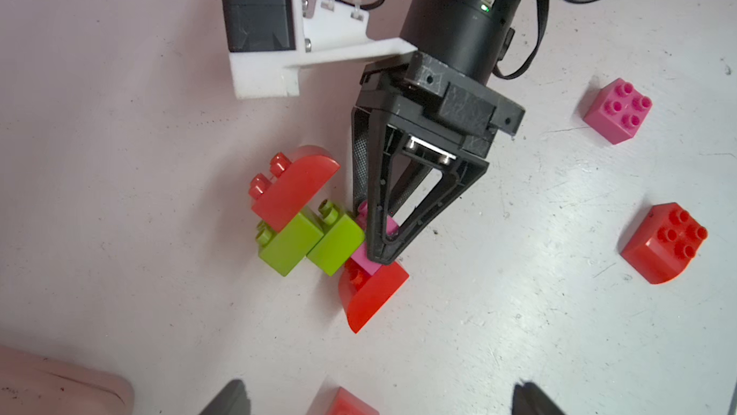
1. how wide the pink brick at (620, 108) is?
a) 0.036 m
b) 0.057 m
a
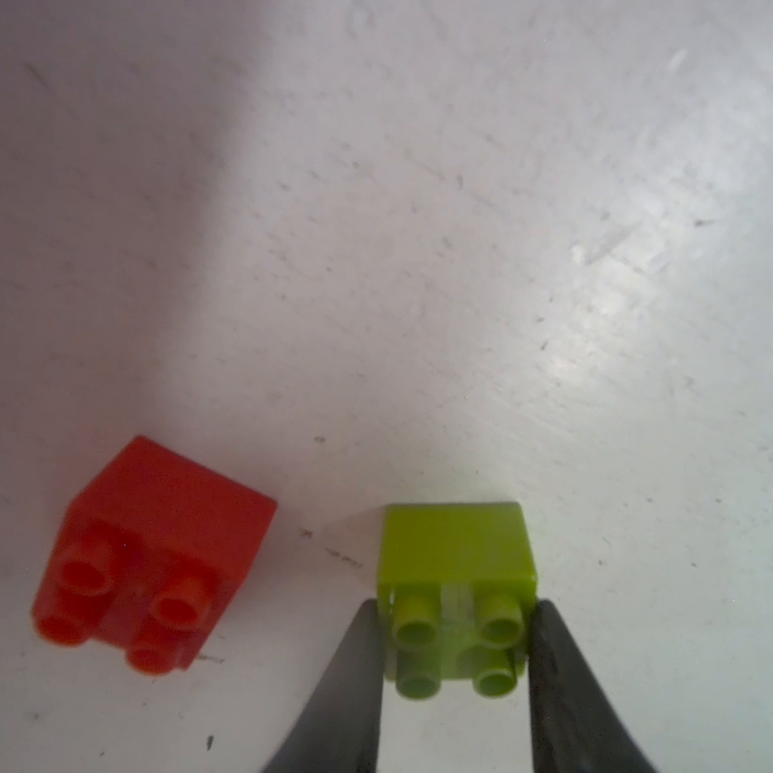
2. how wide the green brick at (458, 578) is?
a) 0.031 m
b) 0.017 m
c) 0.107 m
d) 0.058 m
a
